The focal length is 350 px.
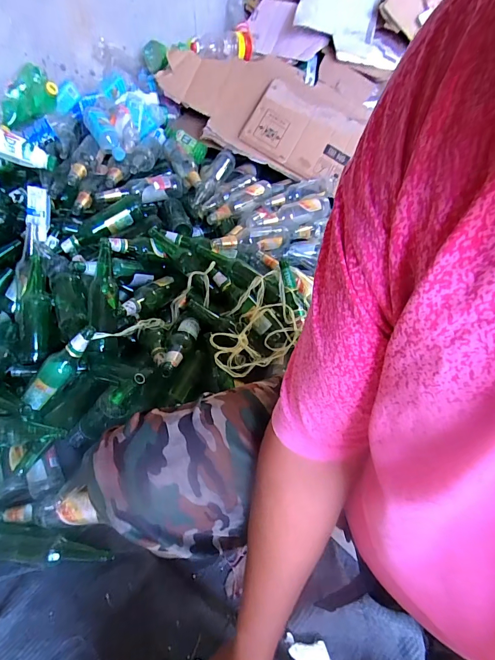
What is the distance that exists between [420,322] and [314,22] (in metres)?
1.554

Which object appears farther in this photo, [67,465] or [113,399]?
[67,465]

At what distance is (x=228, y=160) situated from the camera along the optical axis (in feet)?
3.799

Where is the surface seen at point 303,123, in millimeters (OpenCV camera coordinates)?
(190, -713, 1258)

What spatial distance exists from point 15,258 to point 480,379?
3.722ft

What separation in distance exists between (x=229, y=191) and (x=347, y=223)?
983 millimetres

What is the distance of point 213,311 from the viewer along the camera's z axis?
920 millimetres

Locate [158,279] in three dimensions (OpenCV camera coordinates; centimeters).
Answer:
(-23.8, -12.7, 91.1)

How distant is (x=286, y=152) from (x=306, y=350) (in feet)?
3.710

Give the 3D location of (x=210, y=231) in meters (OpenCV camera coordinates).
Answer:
(-0.134, -0.332, 1.208)

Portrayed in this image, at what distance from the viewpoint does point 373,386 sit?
0.782ft

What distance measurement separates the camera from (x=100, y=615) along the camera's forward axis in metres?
0.639

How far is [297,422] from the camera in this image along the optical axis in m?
0.304

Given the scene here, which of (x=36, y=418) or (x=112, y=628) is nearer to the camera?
(x=112, y=628)

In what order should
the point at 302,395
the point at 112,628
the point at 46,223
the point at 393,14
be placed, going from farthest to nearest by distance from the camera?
1. the point at 393,14
2. the point at 46,223
3. the point at 112,628
4. the point at 302,395

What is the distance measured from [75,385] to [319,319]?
28.31 inches

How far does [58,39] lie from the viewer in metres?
1.135

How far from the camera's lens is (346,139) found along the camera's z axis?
127.8 cm

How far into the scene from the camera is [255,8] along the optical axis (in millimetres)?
1454

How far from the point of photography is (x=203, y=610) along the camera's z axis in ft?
2.157

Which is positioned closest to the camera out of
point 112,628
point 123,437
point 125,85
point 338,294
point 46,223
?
point 338,294

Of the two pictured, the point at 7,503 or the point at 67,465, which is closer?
the point at 7,503

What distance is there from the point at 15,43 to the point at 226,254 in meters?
0.943
